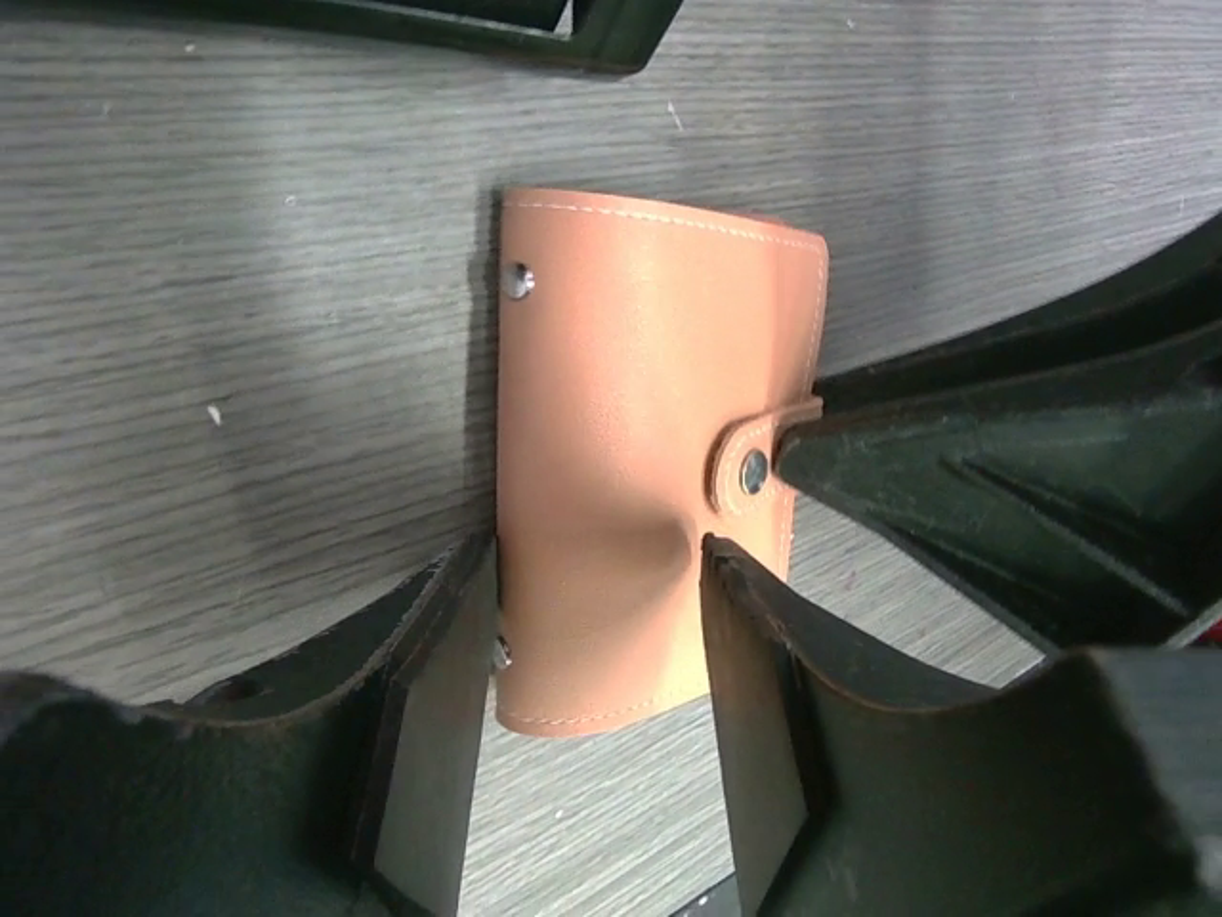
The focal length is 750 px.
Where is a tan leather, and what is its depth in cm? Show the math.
Position in the image: (669, 325)
Opposite edges: (657, 711), (664, 203)
Apparent span = √((664 - 657)² + (711 - 203)²) = 508 px
Real span ≈ 10.4 cm
Depth = focal length × real span / apparent span = 750 × 10.4 / 508 = 15.4 cm
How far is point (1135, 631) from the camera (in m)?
0.142
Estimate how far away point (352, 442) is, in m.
0.134
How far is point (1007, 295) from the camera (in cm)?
23.3
